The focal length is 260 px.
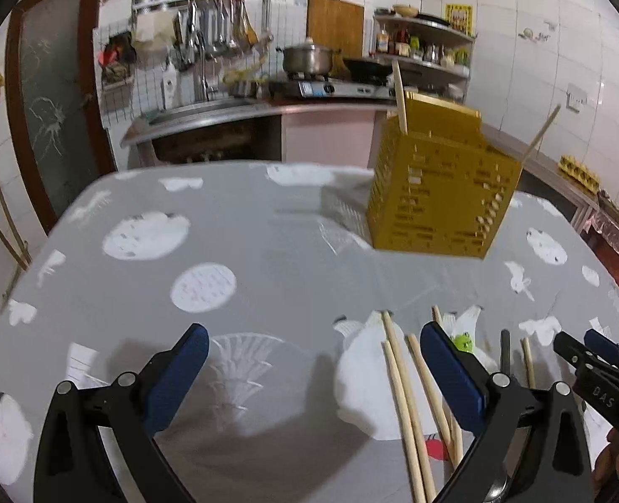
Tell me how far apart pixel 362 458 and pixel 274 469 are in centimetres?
5.4

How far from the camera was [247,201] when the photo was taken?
1.083 ft

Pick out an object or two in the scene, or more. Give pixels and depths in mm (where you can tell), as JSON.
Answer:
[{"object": "dark door", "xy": [53, 112]}, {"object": "yellow perforated utensil basket", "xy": [441, 194], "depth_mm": 227}, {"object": "pot", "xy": [309, 60], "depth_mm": 964}, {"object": "sink", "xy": [203, 108], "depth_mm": 930}]

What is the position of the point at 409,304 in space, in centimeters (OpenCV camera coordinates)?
(9.0, 4.7, 21.8)

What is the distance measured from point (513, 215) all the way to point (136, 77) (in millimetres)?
1581

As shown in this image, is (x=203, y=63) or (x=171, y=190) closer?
(x=171, y=190)

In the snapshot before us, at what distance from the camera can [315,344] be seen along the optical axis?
0.611 ft

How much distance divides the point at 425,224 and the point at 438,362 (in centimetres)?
19.1

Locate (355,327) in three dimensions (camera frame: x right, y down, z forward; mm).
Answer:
(36, 61, 200)

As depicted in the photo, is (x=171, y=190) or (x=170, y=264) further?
(x=171, y=190)

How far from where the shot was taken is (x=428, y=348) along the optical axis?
9.7 centimetres

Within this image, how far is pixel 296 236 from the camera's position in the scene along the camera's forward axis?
28.1 cm

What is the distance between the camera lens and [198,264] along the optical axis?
24.1cm

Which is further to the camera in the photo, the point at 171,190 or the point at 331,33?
the point at 331,33

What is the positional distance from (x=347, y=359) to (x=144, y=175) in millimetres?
438

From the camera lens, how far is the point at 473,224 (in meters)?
0.245

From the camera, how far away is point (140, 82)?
0.901 metres

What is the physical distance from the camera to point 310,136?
1065 mm
